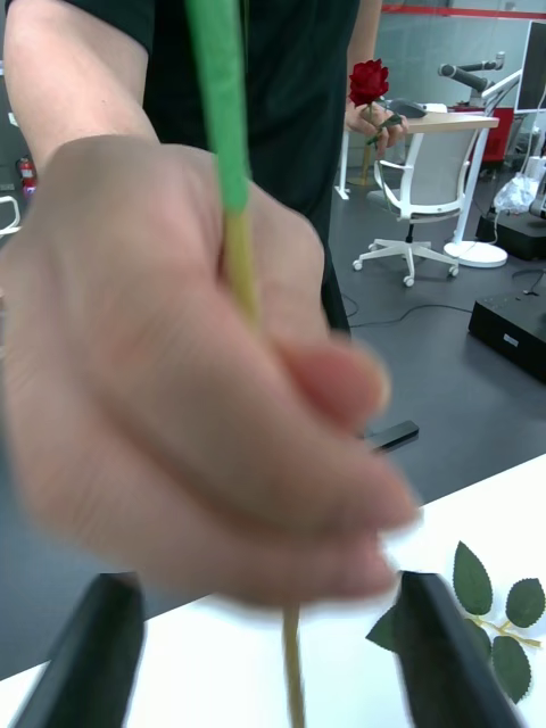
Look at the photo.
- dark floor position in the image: [456, 374]
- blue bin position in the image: Not in this picture
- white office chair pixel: [416, 205]
